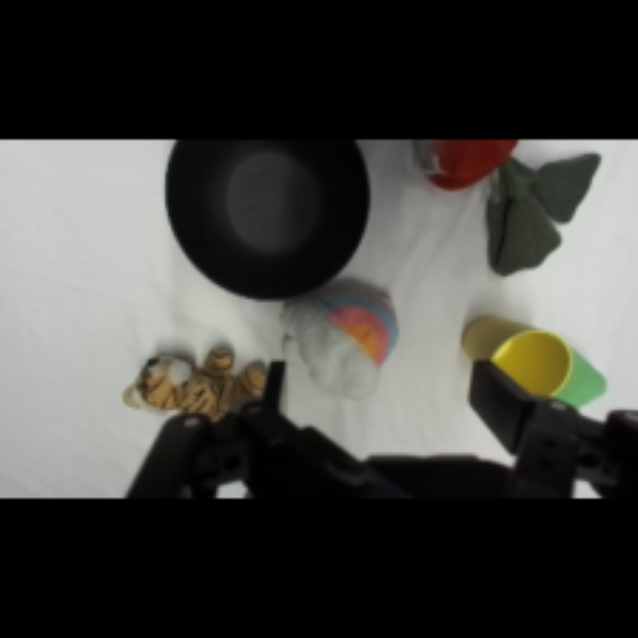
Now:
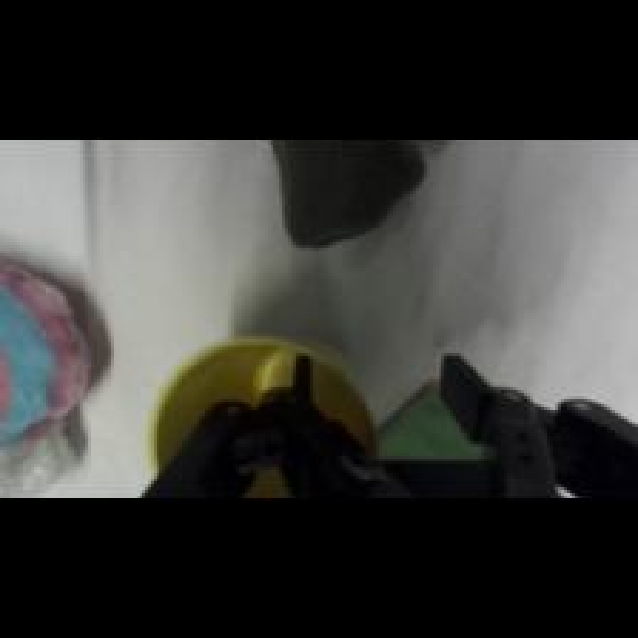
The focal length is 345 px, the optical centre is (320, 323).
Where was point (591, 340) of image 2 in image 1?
[624, 309]
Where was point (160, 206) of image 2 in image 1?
[428, 258]
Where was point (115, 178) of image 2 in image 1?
[409, 246]
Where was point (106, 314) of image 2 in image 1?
[394, 309]
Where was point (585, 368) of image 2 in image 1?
[621, 323]
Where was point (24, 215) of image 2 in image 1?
[363, 265]
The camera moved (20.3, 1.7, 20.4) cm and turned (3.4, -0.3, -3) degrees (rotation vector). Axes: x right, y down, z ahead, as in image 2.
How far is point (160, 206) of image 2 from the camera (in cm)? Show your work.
In image 1: (428, 258)
Lens distortion: small
With the camera's turn undone = (428, 258) rotated by (-3.4, 0.3, 3) degrees = (432, 285)
Parallax in x = 432 - 160 = 272 px
Pixels from centre = 432 - 320 = 112 px
Depth = (focal length × move right - pixels from centre × move ahead) / parallax = (345 × 20.3 - 112 × 20.4) / 272 = (7003.5 - 2284.8) / 272 = 4718.7 / 272 = 17.3 cm
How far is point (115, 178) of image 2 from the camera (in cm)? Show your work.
In image 1: (409, 246)
Lens distortion: small
With the camera's turn undone = (409, 246) rotated by (-3.4, 0.3, 3) degrees = (413, 272)
Parallax in x = 413 - 115 = 298 px
Pixels from centre = 413 - 320 = 93 px
Depth = (focal length × move right - pixels from centre × move ahead) / parallax = (345 × 20.3 - 93 × 20.4) / 298 = (7003.5 - 1897.2) / 298 = 5106.3 / 298 = 17.1 cm
